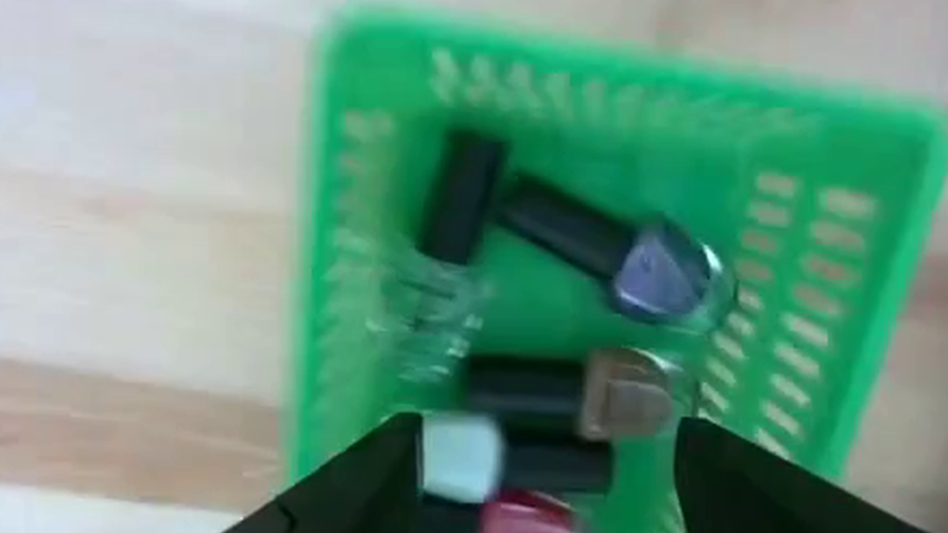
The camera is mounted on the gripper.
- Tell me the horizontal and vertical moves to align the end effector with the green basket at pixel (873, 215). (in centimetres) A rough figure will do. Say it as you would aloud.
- right six centimetres, up three centimetres
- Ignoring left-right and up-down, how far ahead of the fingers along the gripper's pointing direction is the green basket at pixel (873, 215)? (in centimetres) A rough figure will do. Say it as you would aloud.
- four centimetres
